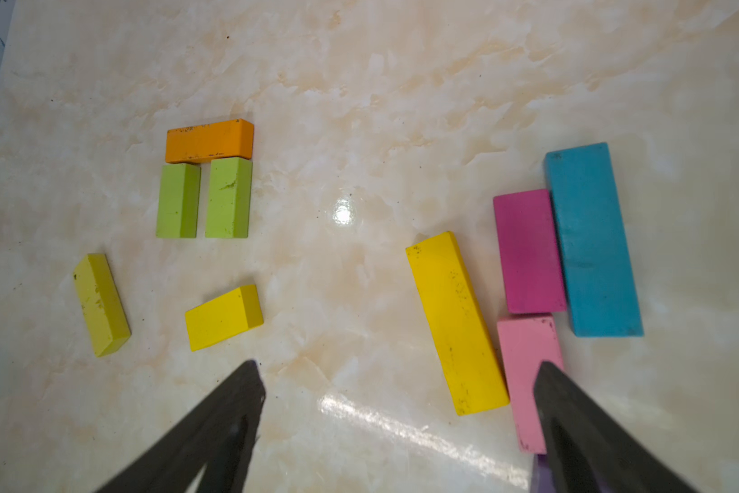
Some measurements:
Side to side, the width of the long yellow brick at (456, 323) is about 3.1 cm.
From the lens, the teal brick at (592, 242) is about 15.4 cm away.
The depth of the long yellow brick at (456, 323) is 17.2 cm.
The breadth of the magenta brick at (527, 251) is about 3.0 cm.
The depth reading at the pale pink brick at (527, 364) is 15.7 cm.
